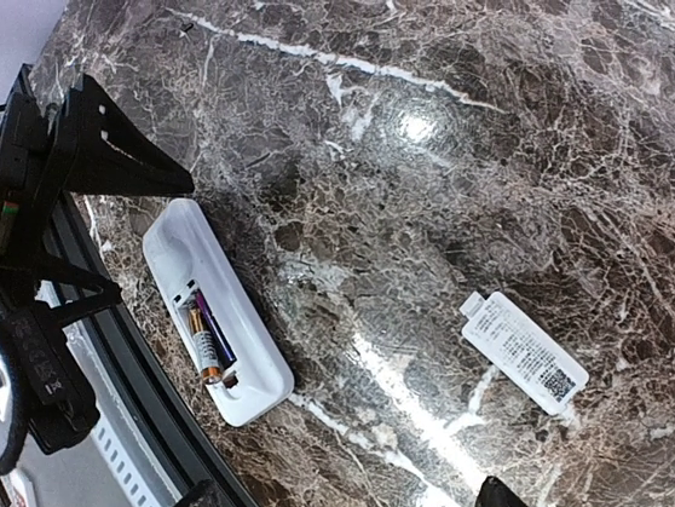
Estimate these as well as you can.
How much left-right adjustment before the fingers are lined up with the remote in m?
0.07m left.
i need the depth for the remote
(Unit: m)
That's 0.21m.
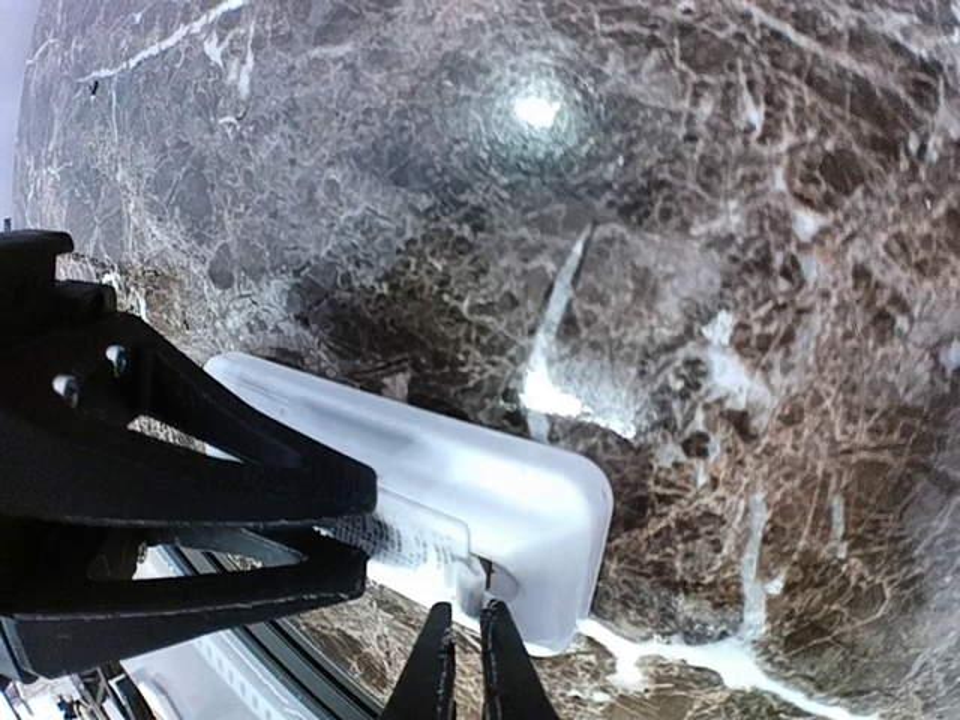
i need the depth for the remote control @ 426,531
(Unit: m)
That's 0.10m.
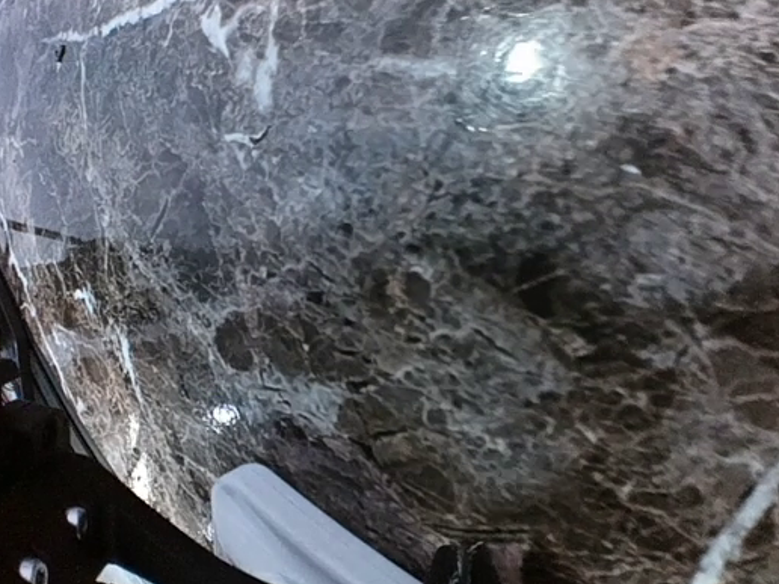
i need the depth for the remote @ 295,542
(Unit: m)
That's 0.11m.
